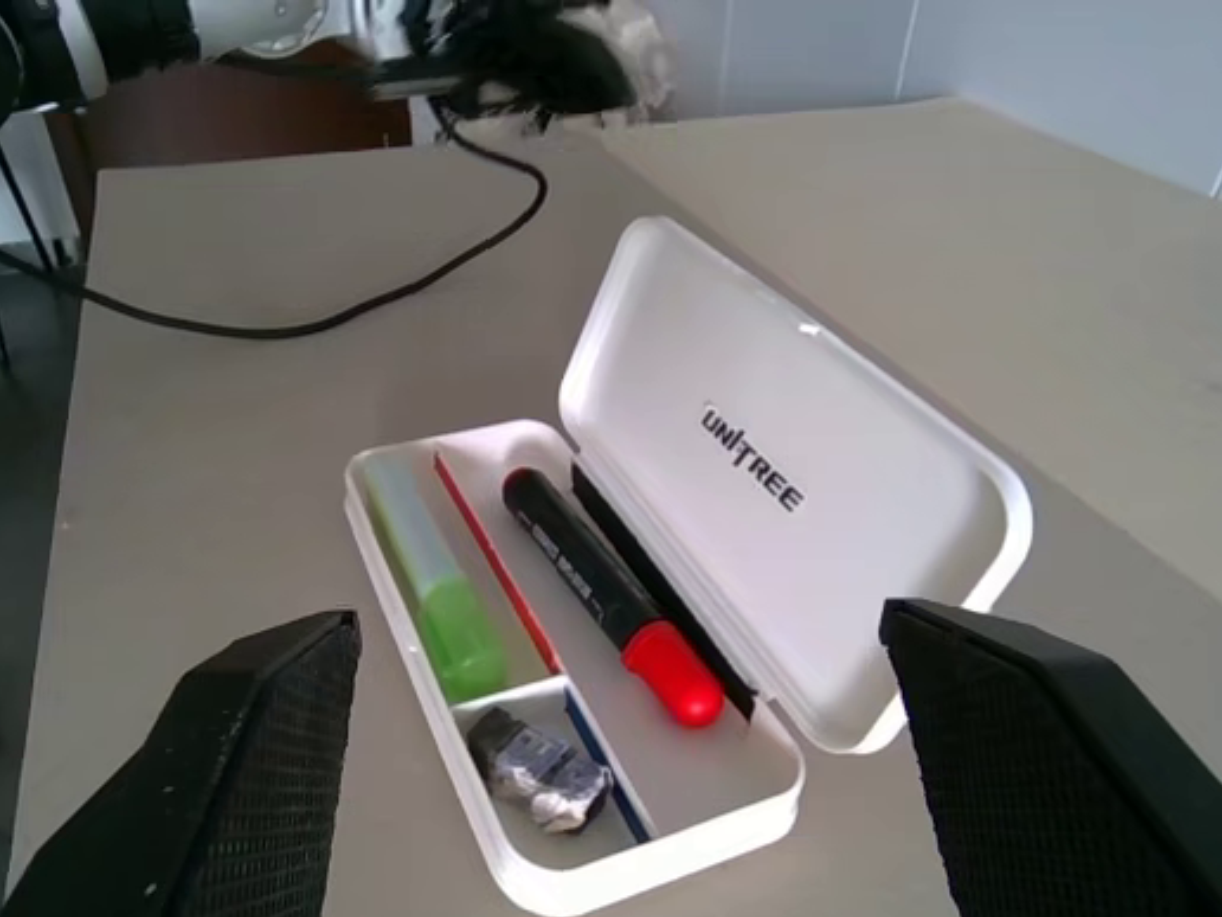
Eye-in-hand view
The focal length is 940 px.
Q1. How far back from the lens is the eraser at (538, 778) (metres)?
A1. 0.25 m.

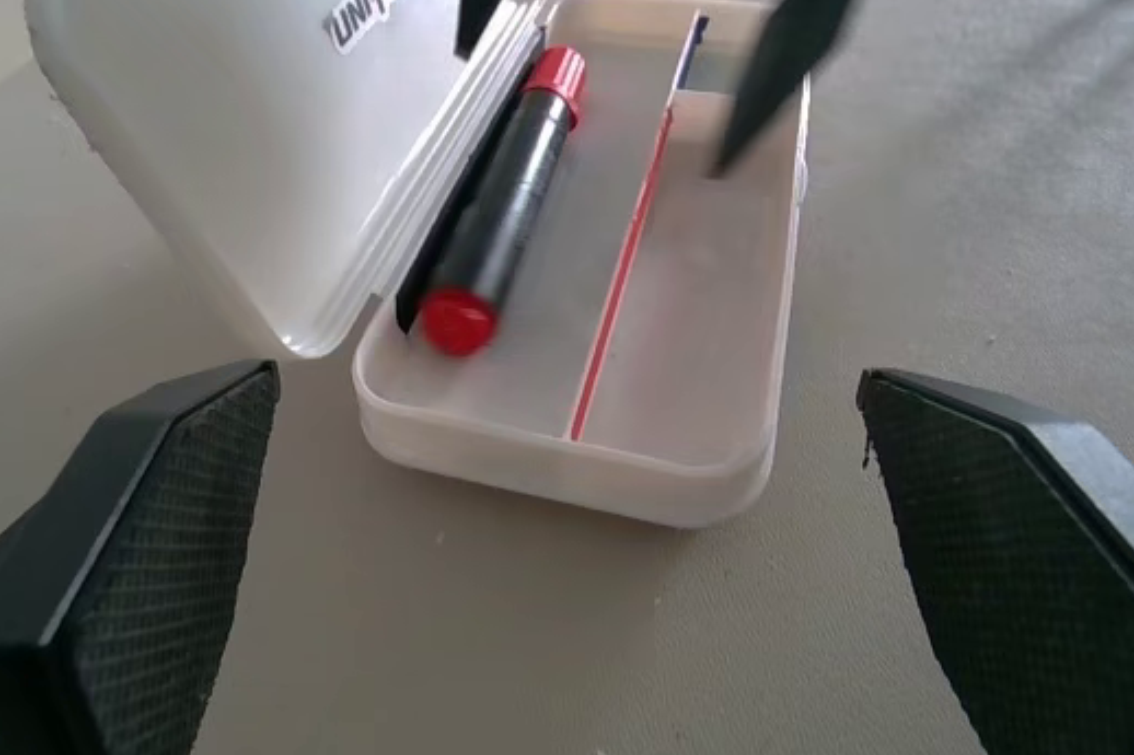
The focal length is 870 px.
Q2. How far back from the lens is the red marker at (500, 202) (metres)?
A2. 0.22 m.

